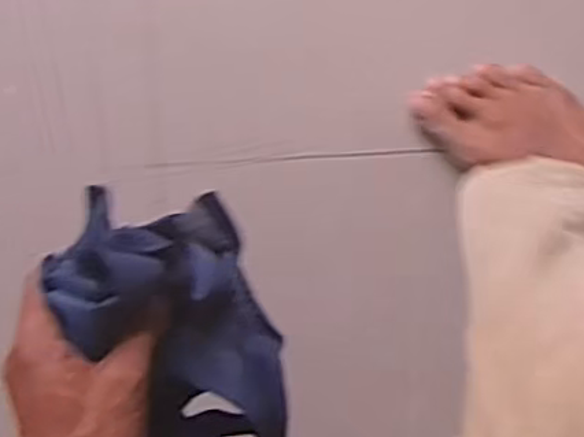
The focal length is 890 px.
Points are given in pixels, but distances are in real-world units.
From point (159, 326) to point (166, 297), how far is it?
1.7 centimetres

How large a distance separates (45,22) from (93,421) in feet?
1.338

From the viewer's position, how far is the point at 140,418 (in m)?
0.488

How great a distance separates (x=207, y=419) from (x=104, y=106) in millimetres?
318

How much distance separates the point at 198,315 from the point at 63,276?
0.277 ft

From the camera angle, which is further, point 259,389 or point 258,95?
point 258,95

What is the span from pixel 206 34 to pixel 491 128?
0.256 meters

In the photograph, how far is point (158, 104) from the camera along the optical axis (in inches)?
29.88

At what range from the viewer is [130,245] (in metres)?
0.498

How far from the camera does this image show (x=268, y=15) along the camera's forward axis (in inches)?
30.94

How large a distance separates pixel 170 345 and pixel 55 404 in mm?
77

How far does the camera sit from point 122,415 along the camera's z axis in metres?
0.482

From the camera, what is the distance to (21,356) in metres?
0.489

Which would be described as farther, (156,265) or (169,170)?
(169,170)

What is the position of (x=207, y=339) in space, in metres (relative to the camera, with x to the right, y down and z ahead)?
(-0.051, 0.072, 0.537)

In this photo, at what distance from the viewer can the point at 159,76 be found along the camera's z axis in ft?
2.480

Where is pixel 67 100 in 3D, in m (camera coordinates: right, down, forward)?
(-0.194, -0.102, 0.769)

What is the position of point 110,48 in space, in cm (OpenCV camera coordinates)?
(-15.5, -14.5, 75.7)

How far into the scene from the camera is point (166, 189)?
2.477 feet

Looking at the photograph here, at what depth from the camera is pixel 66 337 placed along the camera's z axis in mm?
492

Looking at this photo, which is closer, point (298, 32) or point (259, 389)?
point (259, 389)
